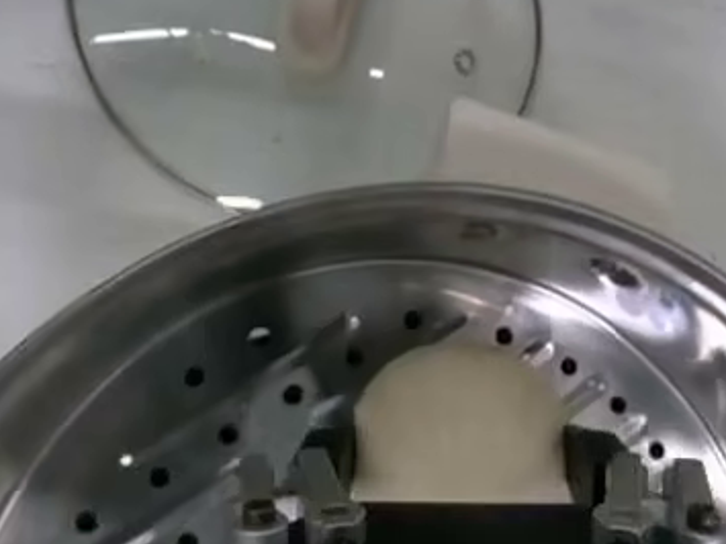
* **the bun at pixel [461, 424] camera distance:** 225 mm
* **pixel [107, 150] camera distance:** 395 mm
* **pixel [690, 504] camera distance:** 148 mm
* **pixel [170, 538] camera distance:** 242 mm
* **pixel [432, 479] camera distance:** 219 mm
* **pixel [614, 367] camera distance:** 243 mm
